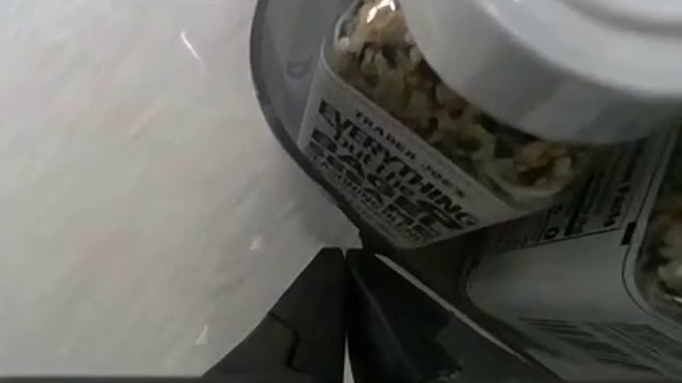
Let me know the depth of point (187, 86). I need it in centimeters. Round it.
~16 centimeters
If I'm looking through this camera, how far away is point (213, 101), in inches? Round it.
~6 inches
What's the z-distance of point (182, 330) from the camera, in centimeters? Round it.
~14 centimeters
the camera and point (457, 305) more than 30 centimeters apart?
Nope
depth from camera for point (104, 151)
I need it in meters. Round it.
~0.15 meters
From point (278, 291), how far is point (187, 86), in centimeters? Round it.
~7 centimeters
